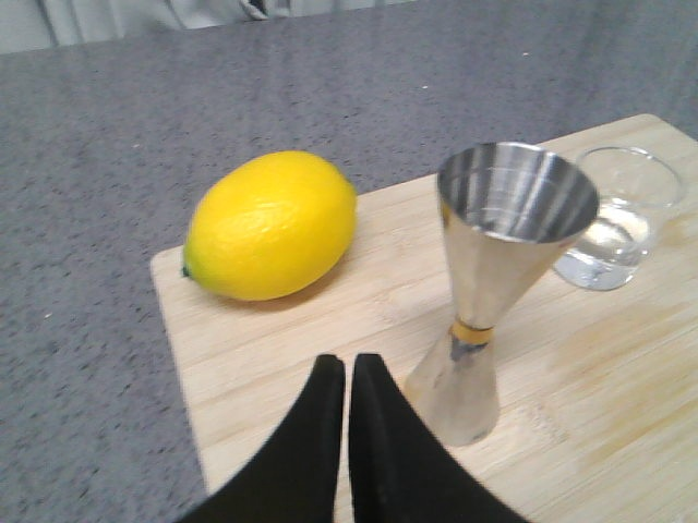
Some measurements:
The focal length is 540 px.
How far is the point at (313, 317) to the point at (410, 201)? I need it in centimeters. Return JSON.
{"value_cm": 10.9}

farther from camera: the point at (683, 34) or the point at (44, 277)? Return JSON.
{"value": "point at (683, 34)"}

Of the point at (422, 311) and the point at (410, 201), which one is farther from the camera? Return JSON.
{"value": "point at (410, 201)"}

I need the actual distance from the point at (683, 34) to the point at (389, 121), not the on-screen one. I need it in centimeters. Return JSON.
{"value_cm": 37.6}

